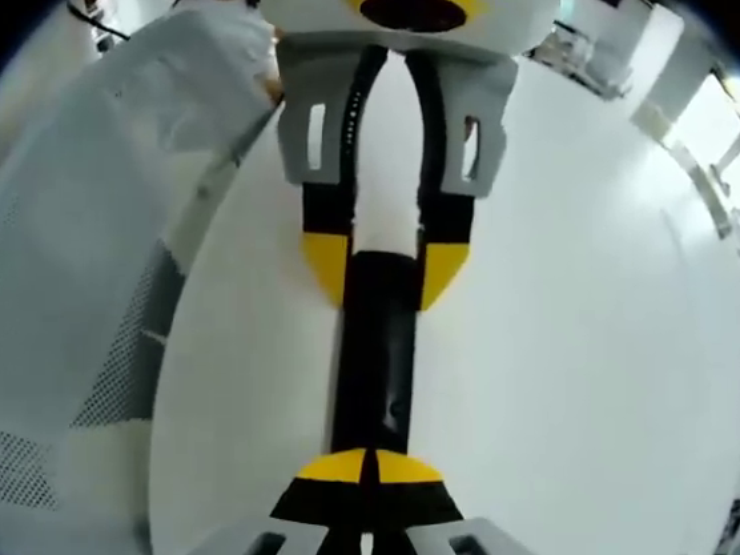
Depth estimate for the spot at (210, 467), please.

110 millimetres

What's the depth of the spot at (501, 373) in this frame?

145 millimetres

Farther one, the spot at (369, 188) or the spot at (272, 411)?

The spot at (369, 188)

How far does the camera sit from the spot at (410, 358)?

137 millimetres

From the camera, how far is the spot at (194, 350)?

138 millimetres

How far from the camera would you say the spot at (453, 406) is?

136 millimetres

